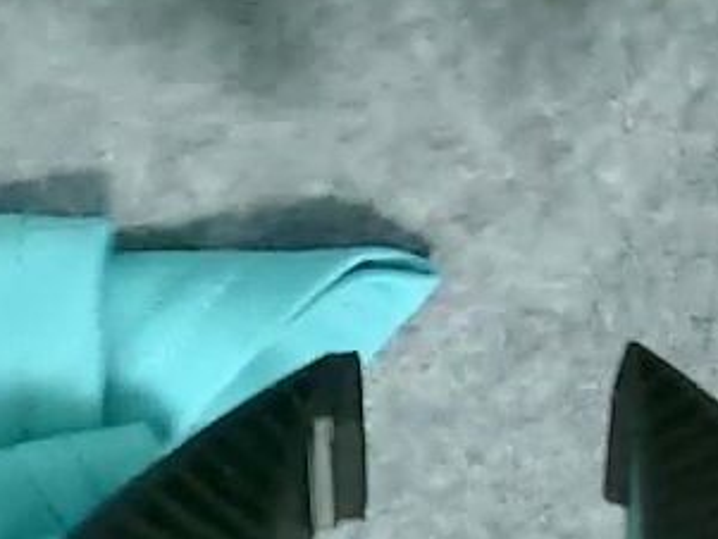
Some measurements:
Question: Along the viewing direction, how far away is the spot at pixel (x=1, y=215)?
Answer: 15.1 cm from the camera.

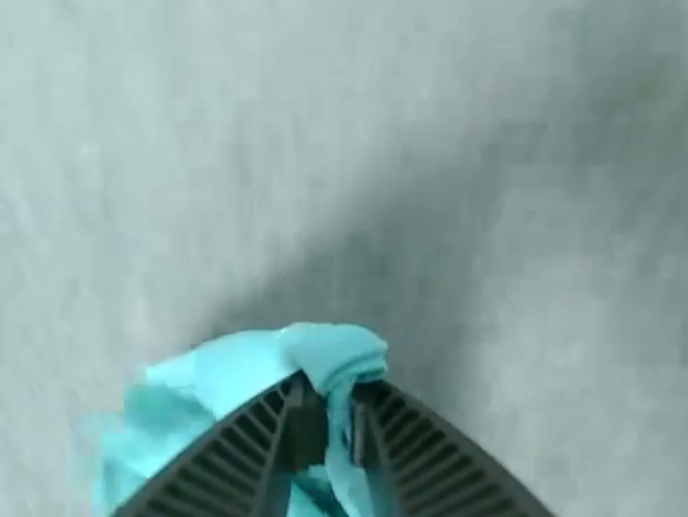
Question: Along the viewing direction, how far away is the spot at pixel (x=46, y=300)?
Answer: 29.9 cm from the camera.

